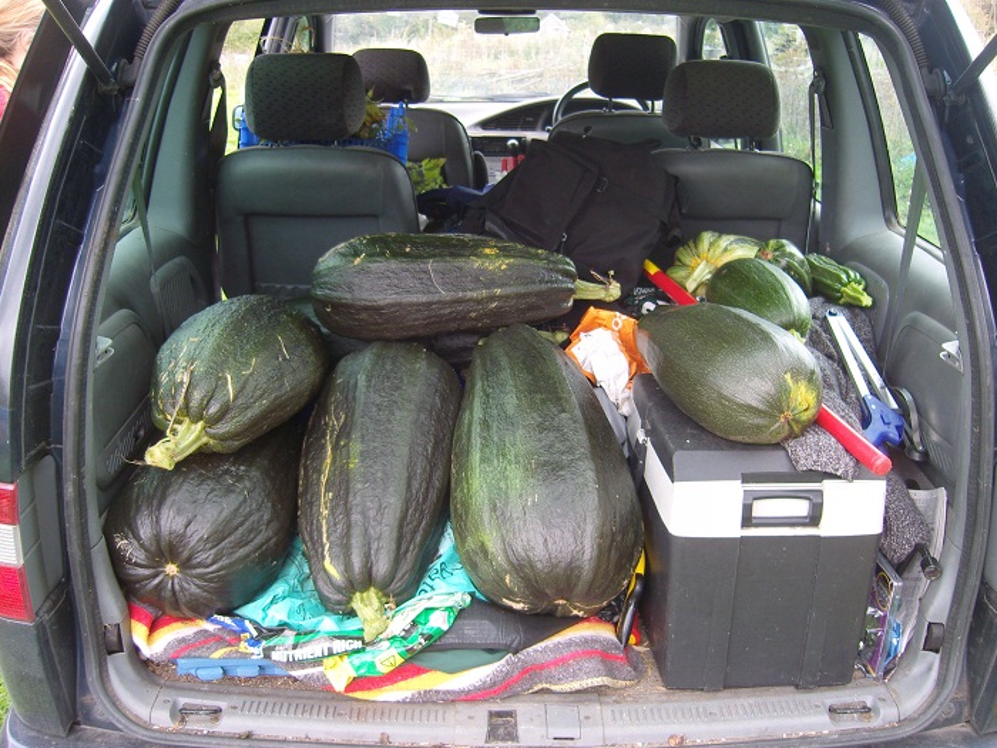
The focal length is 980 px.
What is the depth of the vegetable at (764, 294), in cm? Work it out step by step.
Endpoints: (708, 279), (812, 321)
Real span ≈ 20.6 cm
Span in pixels = √((812 − 708)² + (321 − 279)²) = 112 px
Depth = focal length × real span / span in pixels = 980 × 20.6 / 112 = 180.2 cm
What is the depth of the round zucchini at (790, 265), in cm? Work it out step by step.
Endpoints: (759, 247), (811, 288)
Real span ≈ 13.3 cm
Span in pixels = √((811 − 759)² + (288 − 247)²) = 66 px
Depth = focal length × real span / span in pixels = 980 × 13.3 / 66 = 197.5 cm
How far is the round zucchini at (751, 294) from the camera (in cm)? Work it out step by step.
Endpoints: (707, 281), (811, 324)
Real span ≈ 20.8 cm
Span in pixels = √((811 − 707)² + (324 − 281)²) = 113 px
Depth = focal length × real span / span in pixels = 980 × 20.8 / 113 = 180.4 cm
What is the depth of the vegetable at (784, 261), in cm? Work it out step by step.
Endpoints: (758, 248), (812, 291)
Real span ≈ 13.5 cm
Span in pixels = √((812 − 758)² + (291 − 248)²) = 69 px
Depth = focal length × real span / span in pixels = 980 × 13.5 / 69 = 191.7 cm
